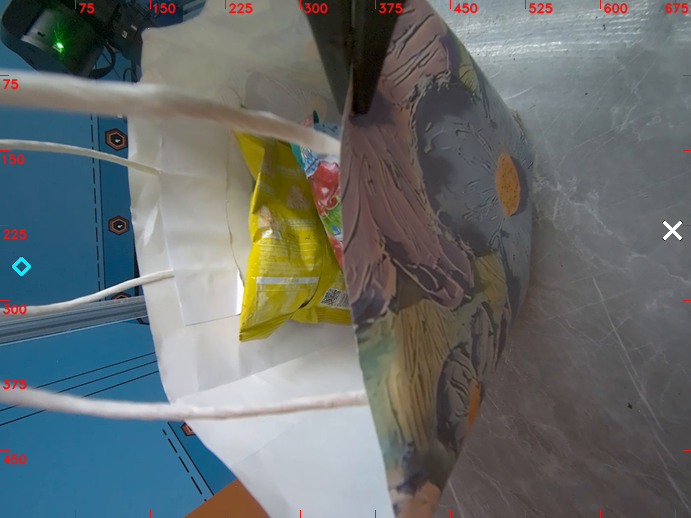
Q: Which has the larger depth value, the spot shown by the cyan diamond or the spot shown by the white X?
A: the spot shown by the cyan diamond
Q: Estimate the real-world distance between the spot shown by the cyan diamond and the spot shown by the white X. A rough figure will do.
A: 111 cm
